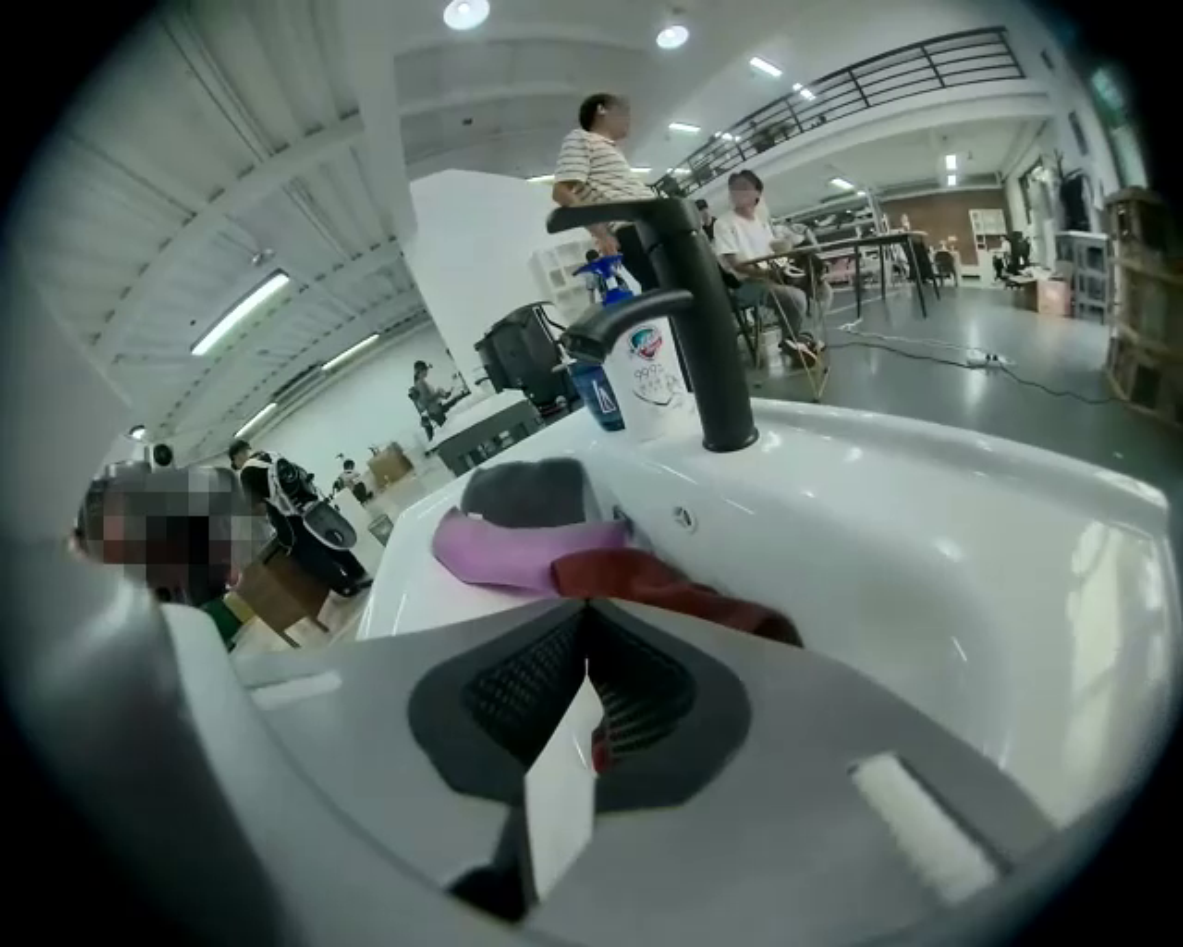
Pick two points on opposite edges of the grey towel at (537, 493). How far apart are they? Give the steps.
Real size ≈ 15.2 cm
Edge pixels: (462, 497), (586, 491)
Apparent size = √((586 - 462)² + (497 - 491)²) = 124 px
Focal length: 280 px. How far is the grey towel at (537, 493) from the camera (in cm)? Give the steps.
Distance = focal length · real size / apparent size = 280 · 15.2 / 124 = 34.3 cm
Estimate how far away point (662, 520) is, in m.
0.236
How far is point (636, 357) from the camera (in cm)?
22.7
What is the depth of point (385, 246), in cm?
225.1
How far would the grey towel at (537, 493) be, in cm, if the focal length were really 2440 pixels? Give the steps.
Distance = focal length · real size / apparent size = 2440 · 15.2 / 124 = 299.1 cm
